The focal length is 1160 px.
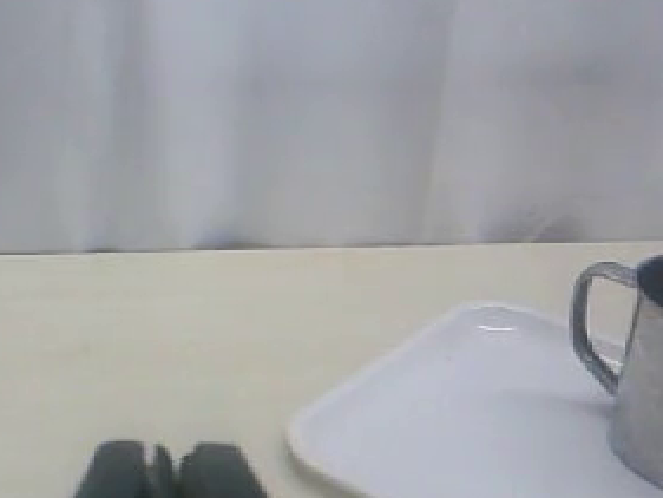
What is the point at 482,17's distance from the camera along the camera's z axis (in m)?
0.683

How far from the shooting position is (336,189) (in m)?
0.719

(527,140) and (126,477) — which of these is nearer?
(126,477)

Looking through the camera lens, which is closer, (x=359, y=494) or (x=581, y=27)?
(x=359, y=494)

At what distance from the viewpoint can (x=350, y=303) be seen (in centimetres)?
67.0

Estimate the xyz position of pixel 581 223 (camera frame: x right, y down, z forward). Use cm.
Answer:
(15.6, -1.6, 76.1)

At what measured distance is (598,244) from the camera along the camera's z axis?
765 mm

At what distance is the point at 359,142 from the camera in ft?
2.321

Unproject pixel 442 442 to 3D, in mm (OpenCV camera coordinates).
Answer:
(50, 89, 540)

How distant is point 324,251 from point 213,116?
0.382ft

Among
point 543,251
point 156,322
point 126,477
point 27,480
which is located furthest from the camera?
point 543,251

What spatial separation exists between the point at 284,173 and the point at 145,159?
85 millimetres

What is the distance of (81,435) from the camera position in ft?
1.737

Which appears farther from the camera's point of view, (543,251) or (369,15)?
(543,251)

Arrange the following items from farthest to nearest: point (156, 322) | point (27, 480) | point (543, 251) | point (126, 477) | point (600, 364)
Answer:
point (543, 251) → point (156, 322) → point (600, 364) → point (27, 480) → point (126, 477)

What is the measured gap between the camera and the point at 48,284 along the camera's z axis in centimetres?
67.1

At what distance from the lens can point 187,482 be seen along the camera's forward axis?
0.104 m

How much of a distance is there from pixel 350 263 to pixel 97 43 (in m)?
0.203

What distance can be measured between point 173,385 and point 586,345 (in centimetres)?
19.9

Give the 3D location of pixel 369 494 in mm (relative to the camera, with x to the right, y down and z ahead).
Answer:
(16, 103, 493)

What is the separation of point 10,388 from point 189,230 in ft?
0.618

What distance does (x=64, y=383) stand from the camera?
1.870 feet

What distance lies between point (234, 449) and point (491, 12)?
0.306 meters
